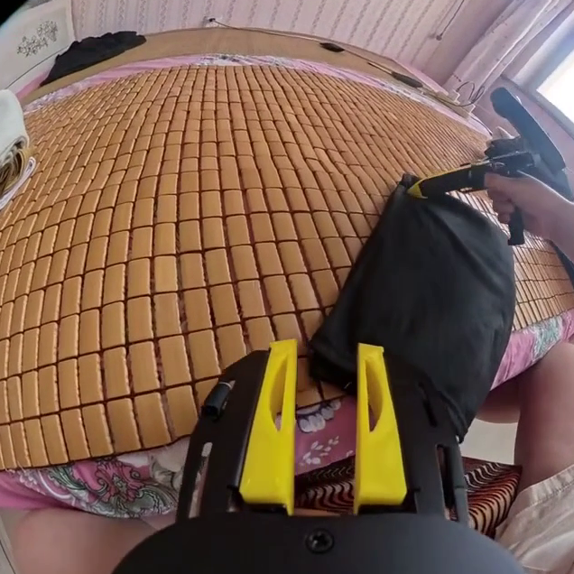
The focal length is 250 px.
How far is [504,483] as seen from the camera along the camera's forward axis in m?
0.190

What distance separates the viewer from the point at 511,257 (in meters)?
0.369

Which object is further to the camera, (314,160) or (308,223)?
(314,160)

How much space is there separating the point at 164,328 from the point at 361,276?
21.4 cm

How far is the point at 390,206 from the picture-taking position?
1.194 ft

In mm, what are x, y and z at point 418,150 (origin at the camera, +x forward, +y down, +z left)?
(554, -364, -310)

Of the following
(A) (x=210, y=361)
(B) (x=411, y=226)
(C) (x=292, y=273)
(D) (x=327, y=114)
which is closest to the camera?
(A) (x=210, y=361)

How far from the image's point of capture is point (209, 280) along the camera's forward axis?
0.852 ft

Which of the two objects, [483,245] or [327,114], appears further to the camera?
[327,114]

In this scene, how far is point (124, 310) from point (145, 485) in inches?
6.42

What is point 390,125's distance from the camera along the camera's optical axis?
1.951 ft

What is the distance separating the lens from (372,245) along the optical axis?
314 millimetres

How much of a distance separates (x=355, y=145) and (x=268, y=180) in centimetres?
24.5

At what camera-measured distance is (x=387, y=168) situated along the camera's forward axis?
1.513 feet

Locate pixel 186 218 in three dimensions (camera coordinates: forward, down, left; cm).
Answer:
(29.5, -8.3, 12.0)

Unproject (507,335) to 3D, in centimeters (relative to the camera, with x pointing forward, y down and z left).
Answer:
(29.7, 5.9, -34.4)

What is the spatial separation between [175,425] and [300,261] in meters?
0.210

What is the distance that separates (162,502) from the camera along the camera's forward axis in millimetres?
166

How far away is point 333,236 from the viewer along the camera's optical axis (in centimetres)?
32.5

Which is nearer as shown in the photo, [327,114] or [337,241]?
[337,241]

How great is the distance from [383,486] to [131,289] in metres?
0.269

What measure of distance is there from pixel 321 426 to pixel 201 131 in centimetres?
48.7

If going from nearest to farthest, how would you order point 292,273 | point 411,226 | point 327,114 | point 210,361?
point 210,361 < point 292,273 < point 411,226 < point 327,114
